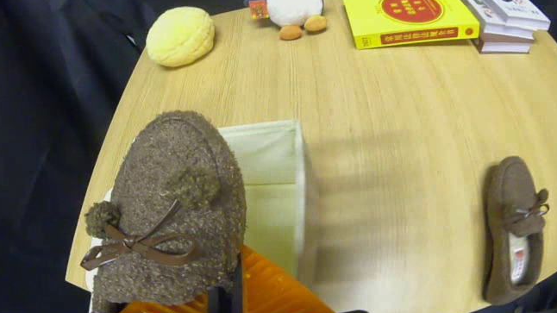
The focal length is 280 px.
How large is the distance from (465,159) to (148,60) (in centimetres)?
76.1

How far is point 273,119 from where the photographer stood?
480 millimetres

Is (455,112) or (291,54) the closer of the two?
(455,112)

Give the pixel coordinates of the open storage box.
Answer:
[281, 192]

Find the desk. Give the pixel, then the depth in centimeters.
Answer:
[397, 104], 44.0 centimeters

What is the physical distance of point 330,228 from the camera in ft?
1.220

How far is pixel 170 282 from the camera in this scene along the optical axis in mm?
95

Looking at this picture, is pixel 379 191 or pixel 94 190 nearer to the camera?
pixel 379 191

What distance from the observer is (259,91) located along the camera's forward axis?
0.519 meters

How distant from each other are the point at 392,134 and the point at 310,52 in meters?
0.260

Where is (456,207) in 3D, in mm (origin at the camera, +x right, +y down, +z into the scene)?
(257, 87, 340)

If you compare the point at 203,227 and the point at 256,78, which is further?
the point at 256,78

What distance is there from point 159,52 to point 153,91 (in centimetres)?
11.1

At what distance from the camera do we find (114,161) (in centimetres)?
51.6

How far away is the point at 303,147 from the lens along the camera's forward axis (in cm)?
24.6

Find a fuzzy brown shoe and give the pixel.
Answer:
(167, 213)

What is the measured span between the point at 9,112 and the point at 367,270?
3.199ft

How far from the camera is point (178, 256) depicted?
104mm

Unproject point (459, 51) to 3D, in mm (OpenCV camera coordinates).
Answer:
(387, -228, 458)

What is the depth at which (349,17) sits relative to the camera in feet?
1.677
